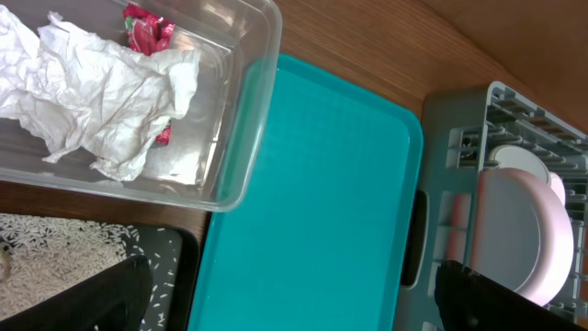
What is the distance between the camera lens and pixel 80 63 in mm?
244

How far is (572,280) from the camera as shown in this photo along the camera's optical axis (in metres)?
0.65

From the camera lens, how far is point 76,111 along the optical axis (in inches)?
9.31

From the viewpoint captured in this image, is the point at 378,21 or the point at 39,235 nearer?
the point at 39,235

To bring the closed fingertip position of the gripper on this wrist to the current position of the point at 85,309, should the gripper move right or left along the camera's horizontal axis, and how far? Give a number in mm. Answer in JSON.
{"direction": "left", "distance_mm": 46}

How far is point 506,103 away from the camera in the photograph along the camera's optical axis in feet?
1.56

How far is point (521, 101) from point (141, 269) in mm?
563

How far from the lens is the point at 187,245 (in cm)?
31.5

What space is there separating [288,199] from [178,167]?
0.451 ft

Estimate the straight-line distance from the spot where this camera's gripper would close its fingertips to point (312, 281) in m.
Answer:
0.32

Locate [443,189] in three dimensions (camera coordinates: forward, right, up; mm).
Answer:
(444, 221, -35)

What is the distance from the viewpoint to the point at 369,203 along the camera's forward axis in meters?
0.44

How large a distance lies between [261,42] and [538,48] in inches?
21.78

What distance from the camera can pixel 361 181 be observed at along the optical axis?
1.420 ft

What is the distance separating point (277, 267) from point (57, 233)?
0.23 metres

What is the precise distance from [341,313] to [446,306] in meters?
0.36

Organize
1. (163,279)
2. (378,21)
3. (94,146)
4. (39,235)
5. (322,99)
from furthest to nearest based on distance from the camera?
(378,21), (322,99), (163,279), (39,235), (94,146)

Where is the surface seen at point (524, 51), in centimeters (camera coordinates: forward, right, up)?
(55.7, 43.3, 21.6)

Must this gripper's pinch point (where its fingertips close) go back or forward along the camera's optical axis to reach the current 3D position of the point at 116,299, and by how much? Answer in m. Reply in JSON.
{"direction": "back", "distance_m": 0.018}

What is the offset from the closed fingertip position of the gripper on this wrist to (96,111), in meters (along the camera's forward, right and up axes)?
(0.145, -0.160, 0.078)

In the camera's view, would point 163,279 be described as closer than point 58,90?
No

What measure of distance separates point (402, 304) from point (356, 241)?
0.439 feet

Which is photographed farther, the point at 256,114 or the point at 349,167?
the point at 349,167

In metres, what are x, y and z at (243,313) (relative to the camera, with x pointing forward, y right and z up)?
(0.348, -0.060, -0.172)

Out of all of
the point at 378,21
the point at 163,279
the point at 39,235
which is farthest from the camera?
the point at 378,21

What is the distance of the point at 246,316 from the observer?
0.35 meters

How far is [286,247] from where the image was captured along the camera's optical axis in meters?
0.38
